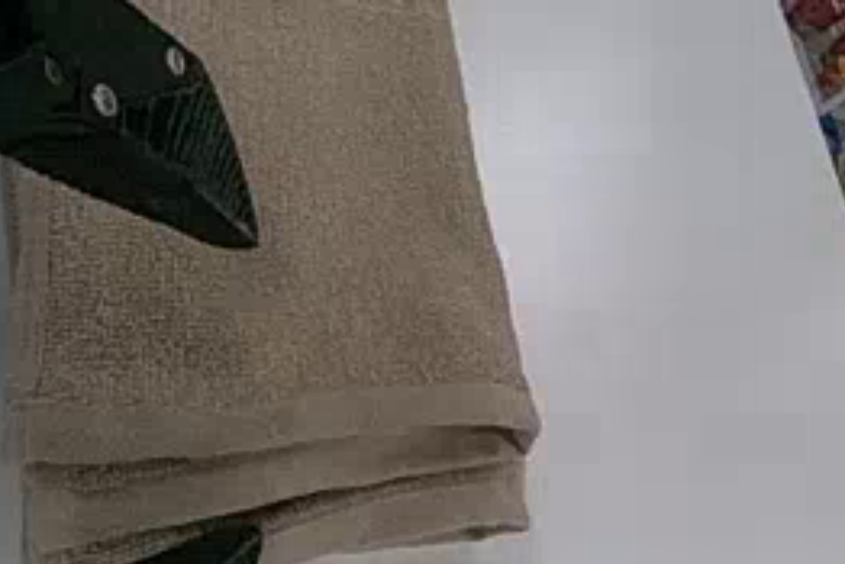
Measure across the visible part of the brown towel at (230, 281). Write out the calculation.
Actual size ≈ 16.5 cm
Endpoints: (18, 300), (497, 259)
Apparent size = √((497 - 18)² + (300 - 259)²) = 481 px
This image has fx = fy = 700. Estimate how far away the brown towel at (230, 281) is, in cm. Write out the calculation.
Distance = focal length × actual size / apparent size = 700 × 16.5 / 481 = 24.0 cm
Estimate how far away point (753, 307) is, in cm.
42.1
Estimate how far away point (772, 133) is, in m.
0.505
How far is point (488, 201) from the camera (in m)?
0.333
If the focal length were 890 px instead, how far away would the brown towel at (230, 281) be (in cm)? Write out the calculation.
Distance = focal length × actual size / apparent size = 890 × 16.5 / 481 = 30.5 cm
